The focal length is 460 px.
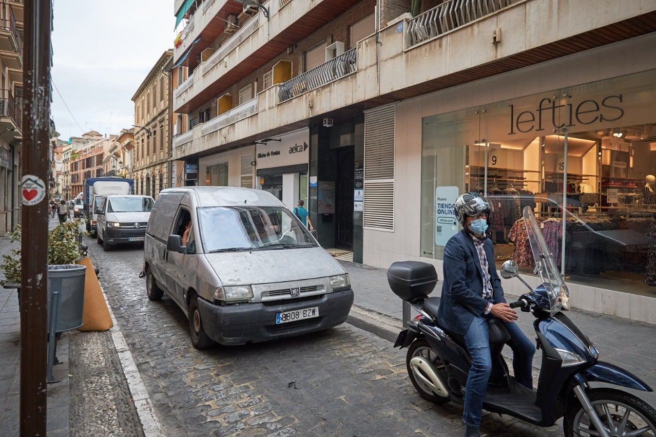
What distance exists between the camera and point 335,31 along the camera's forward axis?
15.0 m

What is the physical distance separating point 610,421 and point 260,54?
17538mm

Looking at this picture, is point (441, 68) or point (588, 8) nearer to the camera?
point (588, 8)

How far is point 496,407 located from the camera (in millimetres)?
3449

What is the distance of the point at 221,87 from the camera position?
22.9m

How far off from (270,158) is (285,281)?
45.6 ft

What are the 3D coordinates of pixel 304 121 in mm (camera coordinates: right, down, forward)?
(-768, -3031, 14628)

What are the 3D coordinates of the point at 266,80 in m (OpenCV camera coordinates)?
(-2.58, -5.68, 19.29)

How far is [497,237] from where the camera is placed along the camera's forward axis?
368 inches

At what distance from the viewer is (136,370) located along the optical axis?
476 cm

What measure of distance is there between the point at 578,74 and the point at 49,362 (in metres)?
8.59

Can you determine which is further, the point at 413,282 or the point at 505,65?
the point at 505,65

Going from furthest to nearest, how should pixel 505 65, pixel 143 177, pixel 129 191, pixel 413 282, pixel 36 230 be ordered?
pixel 143 177 > pixel 129 191 > pixel 505 65 > pixel 413 282 > pixel 36 230

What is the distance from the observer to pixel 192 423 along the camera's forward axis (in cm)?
374

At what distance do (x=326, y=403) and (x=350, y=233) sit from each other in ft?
38.5

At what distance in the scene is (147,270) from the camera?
862 centimetres

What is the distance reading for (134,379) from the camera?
451cm

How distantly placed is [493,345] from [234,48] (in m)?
18.4

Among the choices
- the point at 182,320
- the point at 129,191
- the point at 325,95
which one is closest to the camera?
the point at 182,320

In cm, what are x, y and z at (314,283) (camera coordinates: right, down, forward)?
(-17, 80, 566)

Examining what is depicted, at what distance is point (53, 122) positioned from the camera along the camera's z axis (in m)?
29.3

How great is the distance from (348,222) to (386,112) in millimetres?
4809

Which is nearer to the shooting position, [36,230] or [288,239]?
[36,230]
